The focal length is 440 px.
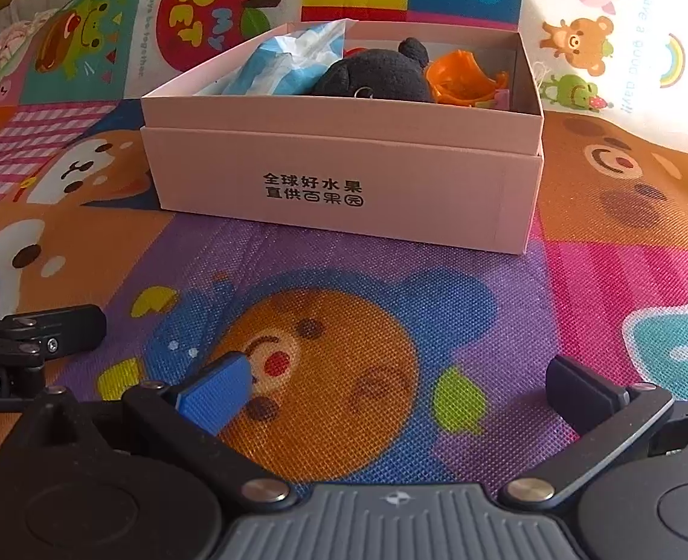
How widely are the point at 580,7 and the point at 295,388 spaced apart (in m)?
0.381

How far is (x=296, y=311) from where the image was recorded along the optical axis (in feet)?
0.601

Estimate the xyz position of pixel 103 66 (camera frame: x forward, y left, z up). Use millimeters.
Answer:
(420, 282, 233)

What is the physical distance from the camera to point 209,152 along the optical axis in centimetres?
21.0

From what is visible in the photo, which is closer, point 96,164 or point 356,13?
point 96,164

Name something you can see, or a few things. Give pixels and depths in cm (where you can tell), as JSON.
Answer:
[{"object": "orange plastic toy", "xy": [460, 80]}, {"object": "open pale pink cardboard box", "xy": [342, 181], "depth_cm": 19.8}, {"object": "crumpled light blue plastic packet", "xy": [294, 66], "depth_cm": 21.8}]

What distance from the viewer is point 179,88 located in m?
0.225

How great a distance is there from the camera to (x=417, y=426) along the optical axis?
0.461 feet

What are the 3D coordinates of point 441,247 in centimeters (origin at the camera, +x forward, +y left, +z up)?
(20.6, -4.5, 1.5)

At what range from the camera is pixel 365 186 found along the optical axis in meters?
0.197

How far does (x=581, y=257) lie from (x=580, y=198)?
2.19 inches

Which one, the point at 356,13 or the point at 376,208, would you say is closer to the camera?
the point at 376,208

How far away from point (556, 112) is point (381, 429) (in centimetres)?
31.7

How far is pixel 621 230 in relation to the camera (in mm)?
204

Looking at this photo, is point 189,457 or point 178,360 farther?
point 178,360

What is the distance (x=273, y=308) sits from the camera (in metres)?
0.185

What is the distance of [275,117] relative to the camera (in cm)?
18.8

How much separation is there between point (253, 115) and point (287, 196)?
0.042 m
